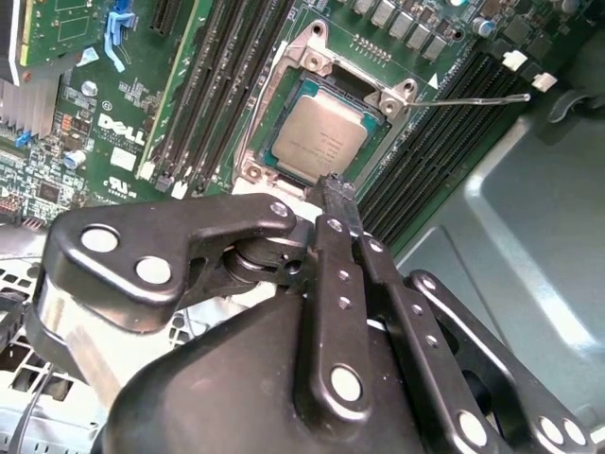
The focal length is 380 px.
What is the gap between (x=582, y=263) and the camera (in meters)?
0.147

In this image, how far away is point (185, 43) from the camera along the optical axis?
0.157 meters

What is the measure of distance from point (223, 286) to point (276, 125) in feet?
0.401

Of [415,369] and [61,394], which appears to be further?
[61,394]

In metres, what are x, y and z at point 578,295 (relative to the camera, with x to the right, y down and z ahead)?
(0.107, 0.027, 0.143)

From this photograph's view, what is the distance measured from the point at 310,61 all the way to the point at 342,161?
55 millimetres

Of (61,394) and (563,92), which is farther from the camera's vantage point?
(61,394)

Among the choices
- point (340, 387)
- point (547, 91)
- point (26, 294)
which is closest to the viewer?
point (340, 387)

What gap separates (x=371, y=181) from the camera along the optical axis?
0.742ft

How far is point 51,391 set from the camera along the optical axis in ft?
0.767

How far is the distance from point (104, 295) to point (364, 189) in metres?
0.183

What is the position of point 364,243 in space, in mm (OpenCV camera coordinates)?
(21, 6, 126)

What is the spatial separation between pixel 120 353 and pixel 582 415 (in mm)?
143

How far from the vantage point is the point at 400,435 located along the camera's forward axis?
0.067 meters

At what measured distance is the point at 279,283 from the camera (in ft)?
0.375

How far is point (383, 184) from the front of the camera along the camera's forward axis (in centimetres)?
22.6

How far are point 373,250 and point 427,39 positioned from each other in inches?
4.66

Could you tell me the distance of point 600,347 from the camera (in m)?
0.127

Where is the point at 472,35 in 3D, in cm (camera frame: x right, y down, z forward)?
(8.3, -9.3, 18.1)

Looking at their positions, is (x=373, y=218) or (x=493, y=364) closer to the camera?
(x=493, y=364)

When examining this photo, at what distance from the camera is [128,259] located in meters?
0.068

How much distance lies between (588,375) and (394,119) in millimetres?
141

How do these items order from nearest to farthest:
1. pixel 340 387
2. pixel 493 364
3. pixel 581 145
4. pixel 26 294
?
pixel 340 387
pixel 493 364
pixel 581 145
pixel 26 294
